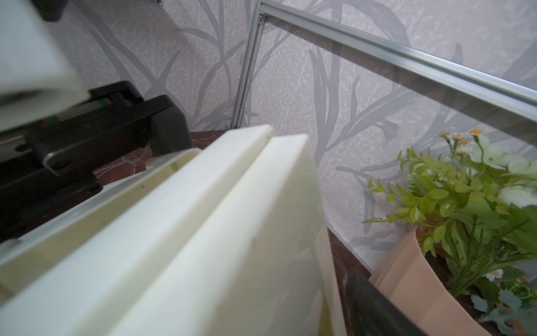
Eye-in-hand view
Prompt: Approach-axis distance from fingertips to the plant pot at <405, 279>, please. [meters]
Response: Close to 0.124 meters.

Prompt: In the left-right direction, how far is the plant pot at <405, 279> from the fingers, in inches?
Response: It's 8.4 inches to the right.

